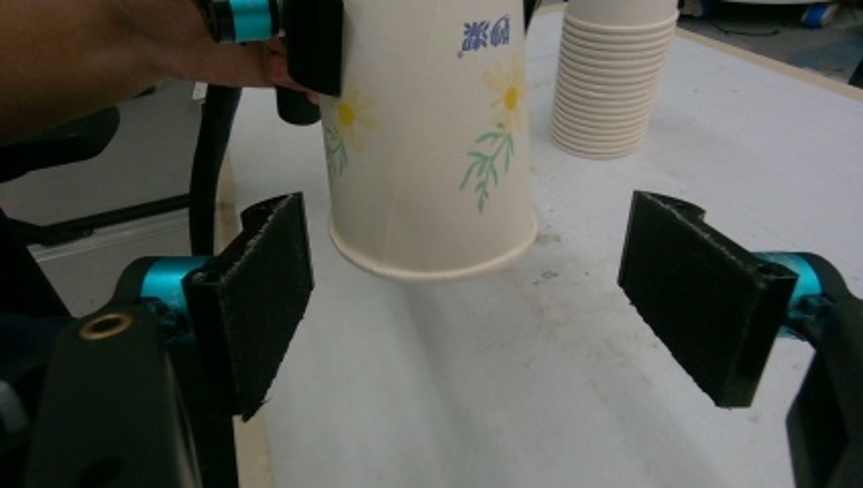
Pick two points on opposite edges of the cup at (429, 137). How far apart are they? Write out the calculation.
Physical size ≈ 5.3 cm
Opposite edges: (326, 144), (527, 132)
Apparent size = √((527 - 326)² + (144 - 132)²) = 201 px
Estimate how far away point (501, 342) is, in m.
0.219
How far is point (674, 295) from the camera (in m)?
0.092
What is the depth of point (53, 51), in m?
0.228
